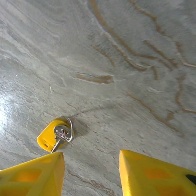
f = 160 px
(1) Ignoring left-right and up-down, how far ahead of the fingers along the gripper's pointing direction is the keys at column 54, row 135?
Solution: 42 mm from the fingertips.
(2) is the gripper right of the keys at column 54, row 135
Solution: yes
